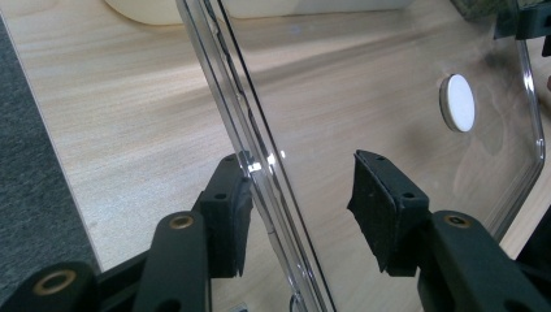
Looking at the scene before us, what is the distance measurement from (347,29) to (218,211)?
201 mm

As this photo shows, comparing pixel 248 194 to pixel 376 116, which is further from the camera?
pixel 376 116

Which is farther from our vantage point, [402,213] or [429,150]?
[429,150]

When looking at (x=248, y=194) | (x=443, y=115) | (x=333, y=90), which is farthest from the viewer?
(x=443, y=115)

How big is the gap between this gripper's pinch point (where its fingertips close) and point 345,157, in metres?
0.061

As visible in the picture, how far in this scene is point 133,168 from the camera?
0.381 ft

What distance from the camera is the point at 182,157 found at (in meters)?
0.126

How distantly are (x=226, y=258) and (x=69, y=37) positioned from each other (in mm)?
130

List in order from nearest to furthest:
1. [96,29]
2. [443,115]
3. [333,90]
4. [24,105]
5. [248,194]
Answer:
[248,194]
[96,29]
[333,90]
[443,115]
[24,105]

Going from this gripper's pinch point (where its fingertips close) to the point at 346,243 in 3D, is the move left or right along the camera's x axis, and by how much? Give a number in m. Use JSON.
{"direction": "right", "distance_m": 0.024}

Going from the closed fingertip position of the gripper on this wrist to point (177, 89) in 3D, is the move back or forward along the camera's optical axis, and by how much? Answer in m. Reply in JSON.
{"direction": "forward", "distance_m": 0.027}

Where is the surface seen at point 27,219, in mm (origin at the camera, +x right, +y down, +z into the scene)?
(-533, 138, 603)

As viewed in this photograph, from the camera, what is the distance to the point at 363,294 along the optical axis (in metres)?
0.135

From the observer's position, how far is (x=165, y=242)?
0.201 ft

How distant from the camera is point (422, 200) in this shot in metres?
0.070

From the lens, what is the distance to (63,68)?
123 mm

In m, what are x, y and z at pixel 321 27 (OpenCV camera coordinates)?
(0.035, -0.094, 0.207)

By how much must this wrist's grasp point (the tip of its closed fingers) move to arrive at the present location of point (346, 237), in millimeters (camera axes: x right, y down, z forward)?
(24, 33, 24)

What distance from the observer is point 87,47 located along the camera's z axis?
0.131 meters

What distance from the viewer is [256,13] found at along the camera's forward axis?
0.178 metres

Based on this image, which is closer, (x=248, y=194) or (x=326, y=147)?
(x=248, y=194)

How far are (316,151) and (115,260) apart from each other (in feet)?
0.351

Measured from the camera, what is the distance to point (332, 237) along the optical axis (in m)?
0.138

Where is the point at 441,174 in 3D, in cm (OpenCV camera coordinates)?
(11.8, 1.4, 19.8)

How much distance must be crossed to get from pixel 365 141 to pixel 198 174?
0.108 m

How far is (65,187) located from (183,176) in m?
0.696

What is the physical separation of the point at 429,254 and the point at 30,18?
181 millimetres
